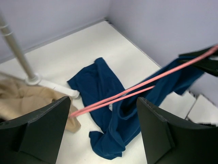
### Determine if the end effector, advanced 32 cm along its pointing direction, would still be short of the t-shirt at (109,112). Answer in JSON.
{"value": false}

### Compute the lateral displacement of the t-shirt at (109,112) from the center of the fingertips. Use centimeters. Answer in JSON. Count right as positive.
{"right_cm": 1.1}

